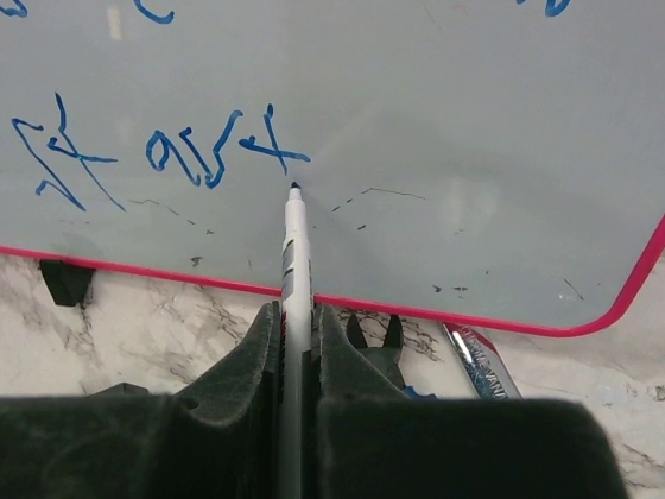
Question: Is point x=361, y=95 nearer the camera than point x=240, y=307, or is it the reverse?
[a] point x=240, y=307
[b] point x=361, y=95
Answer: b

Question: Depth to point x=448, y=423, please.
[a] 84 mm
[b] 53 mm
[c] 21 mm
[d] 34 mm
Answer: d

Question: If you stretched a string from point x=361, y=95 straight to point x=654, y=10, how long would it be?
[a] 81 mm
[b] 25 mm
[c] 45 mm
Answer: a

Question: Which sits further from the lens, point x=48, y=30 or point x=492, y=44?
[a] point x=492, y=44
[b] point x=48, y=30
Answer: b

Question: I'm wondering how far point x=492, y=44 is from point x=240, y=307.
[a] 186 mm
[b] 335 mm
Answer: a

